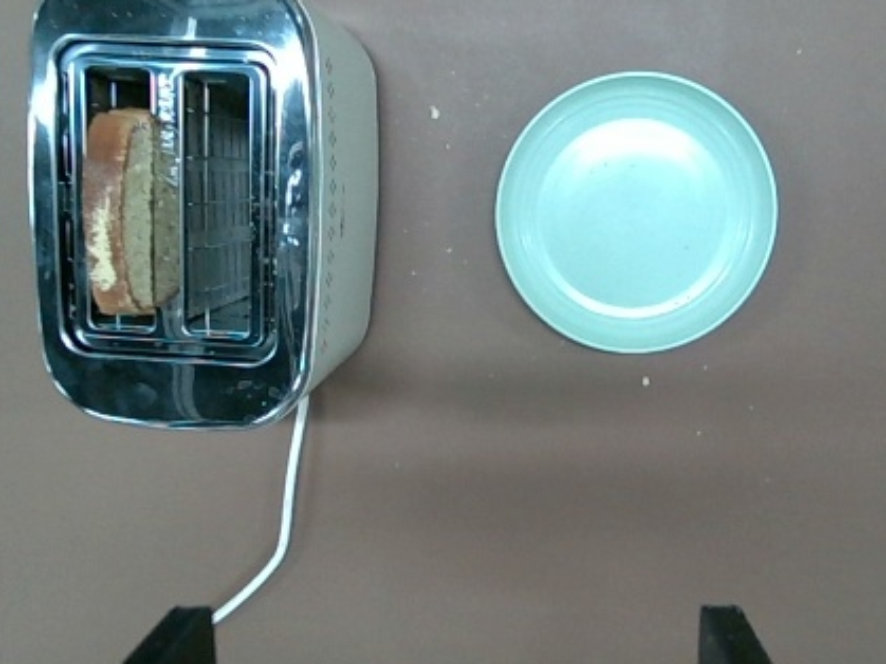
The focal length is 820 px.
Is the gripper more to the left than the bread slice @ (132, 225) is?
no
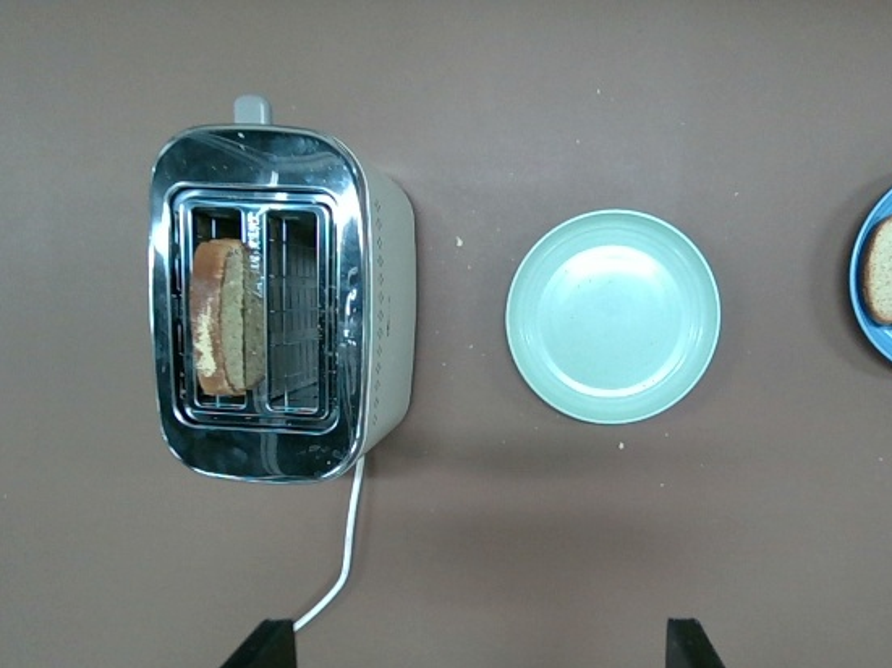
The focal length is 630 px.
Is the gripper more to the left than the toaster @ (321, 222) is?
no
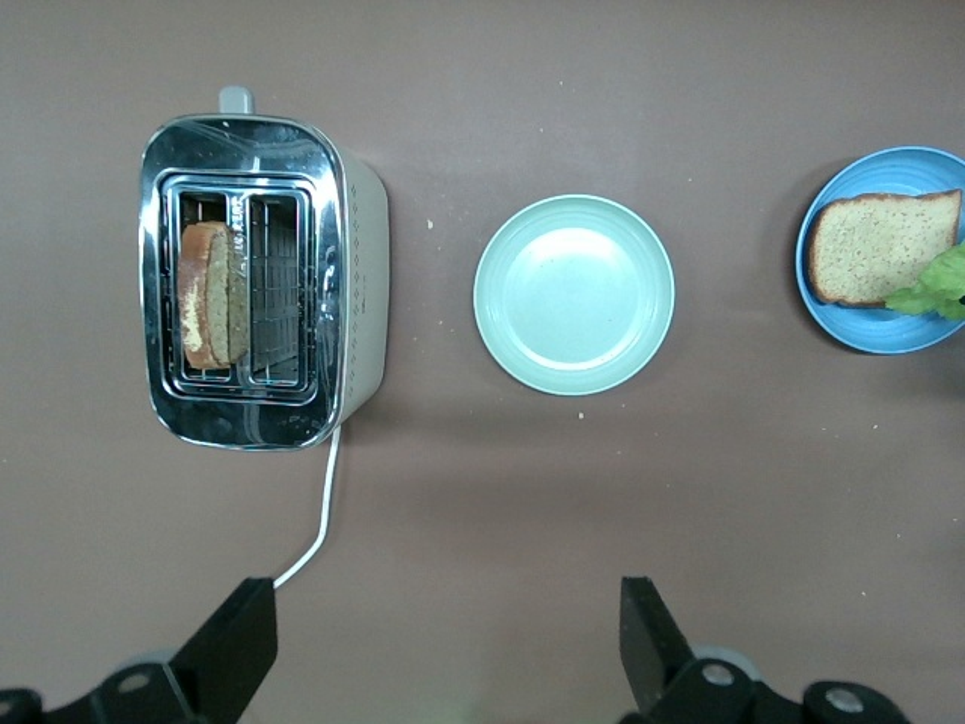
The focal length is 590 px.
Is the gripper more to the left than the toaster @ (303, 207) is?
no
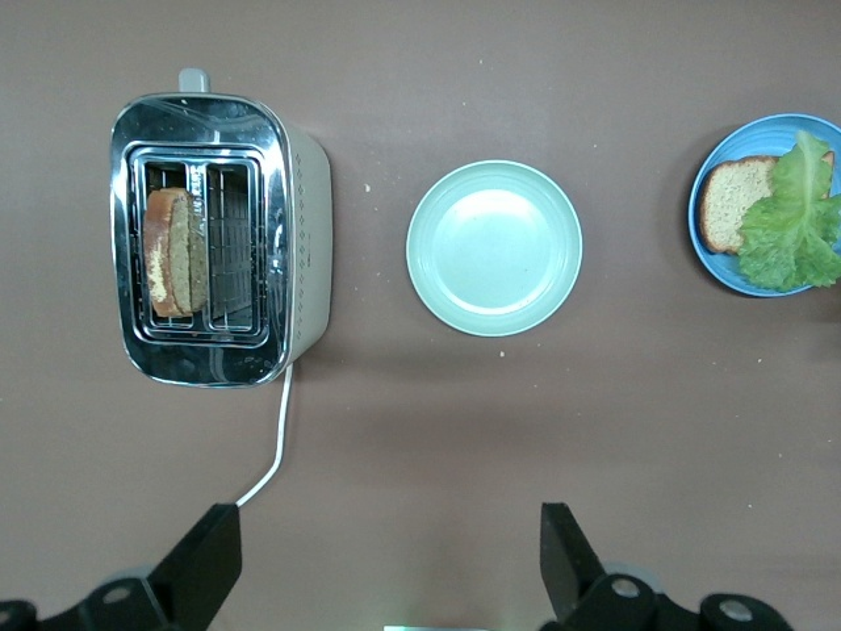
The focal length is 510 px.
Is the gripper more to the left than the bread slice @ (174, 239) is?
no
